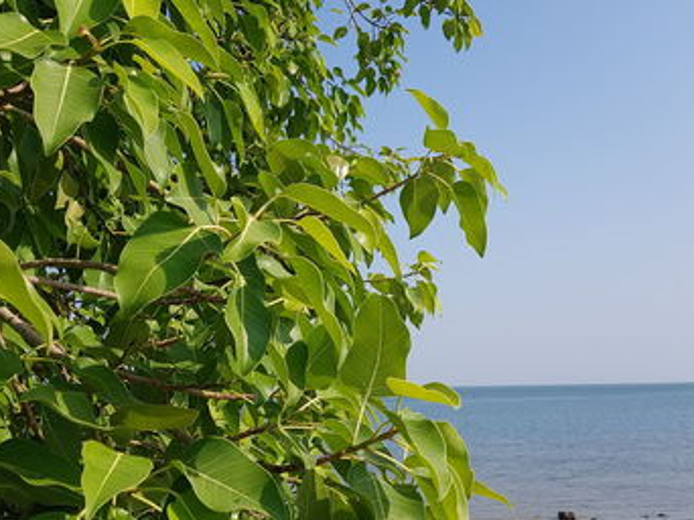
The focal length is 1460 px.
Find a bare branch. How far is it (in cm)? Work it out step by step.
Location: (185, 388)
Endpoints: (118, 374), (252, 401)
Size in the image = sqrt((252 - 118)**2 + (401 - 374)**2) = 137 px
Actual size ~ 13.0 cm
Depth = focal length * actual size / size in the image = 1460 * 13.0 / 137 = 138.5 cm
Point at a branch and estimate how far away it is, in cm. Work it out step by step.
Location: (114, 295)
Endpoints: (27, 279), (224, 299)
Size in the image = sqrt((224 - 27)**2 + (299 - 279)**2) = 198 px
Actual size ~ 19.5 cm
Depth = focal length * actual size / size in the image = 1460 * 19.5 / 198 = 143.8 cm
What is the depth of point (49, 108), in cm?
114.1
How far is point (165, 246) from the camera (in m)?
1.166
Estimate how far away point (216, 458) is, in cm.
117.0
